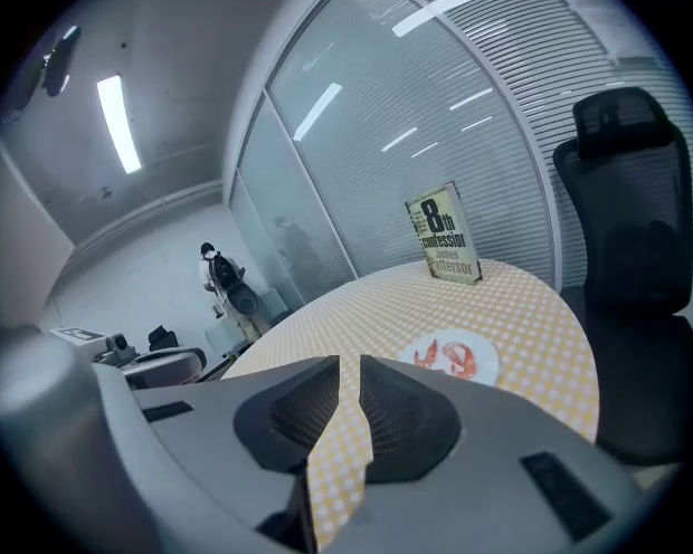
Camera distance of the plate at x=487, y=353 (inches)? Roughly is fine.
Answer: 7 inches
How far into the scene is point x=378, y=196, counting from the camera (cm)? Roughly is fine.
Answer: 81 centimeters
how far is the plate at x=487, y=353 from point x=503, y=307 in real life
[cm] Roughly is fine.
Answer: 12 centimeters
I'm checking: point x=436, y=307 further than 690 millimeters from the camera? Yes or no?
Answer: no
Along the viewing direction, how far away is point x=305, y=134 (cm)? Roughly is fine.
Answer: 88 centimeters
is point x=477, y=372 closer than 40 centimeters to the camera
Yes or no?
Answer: yes
